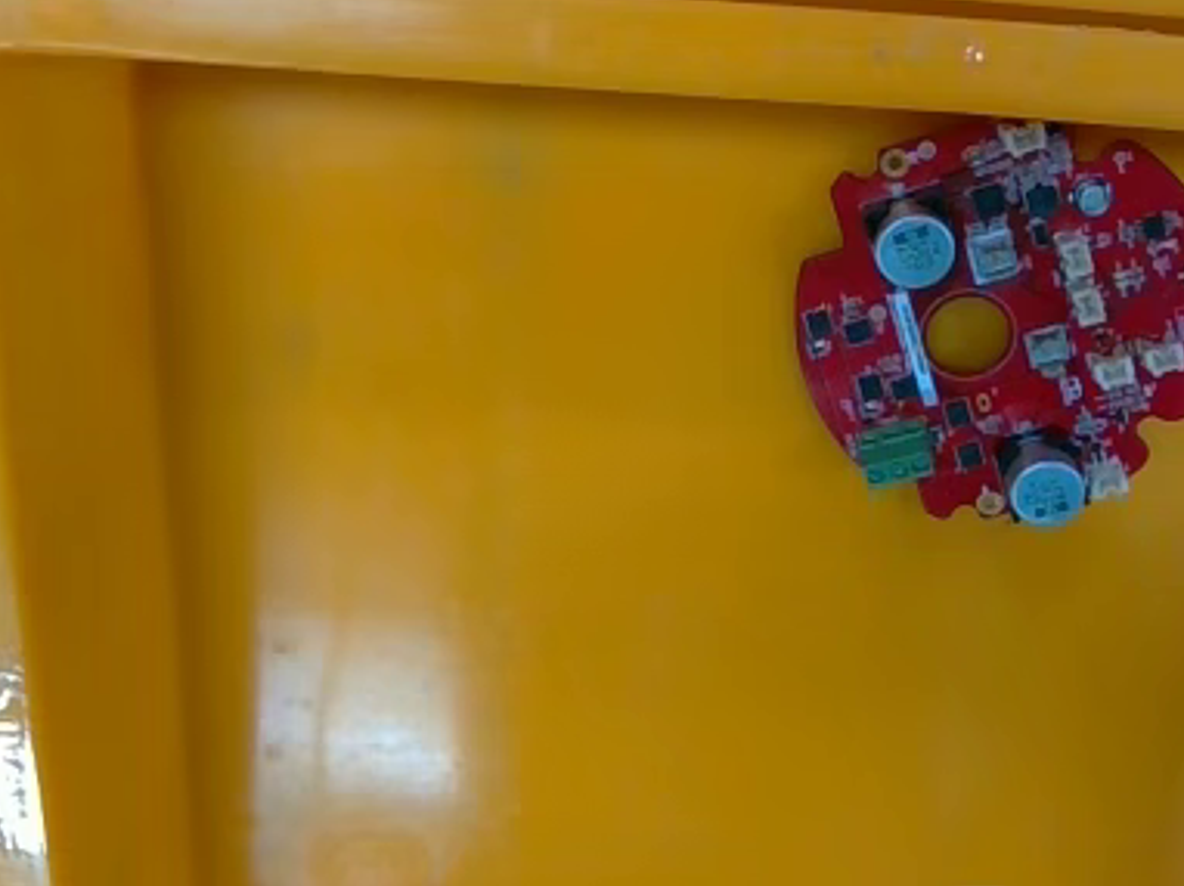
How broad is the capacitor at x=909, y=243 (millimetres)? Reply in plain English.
The physical width of the capacitor at x=909, y=243 comes out to 17 mm.
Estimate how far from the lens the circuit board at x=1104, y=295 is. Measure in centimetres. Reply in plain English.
The distance between the lens and the circuit board at x=1104, y=295 is 26 cm.
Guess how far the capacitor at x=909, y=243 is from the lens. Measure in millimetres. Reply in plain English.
The distance from the camera to the capacitor at x=909, y=243 is 246 mm.
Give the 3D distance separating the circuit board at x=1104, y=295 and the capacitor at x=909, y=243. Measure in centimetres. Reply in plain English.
Measured in 3D, the distance from the circuit board at x=1104, y=295 to the capacitor at x=909, y=243 is 5 cm.
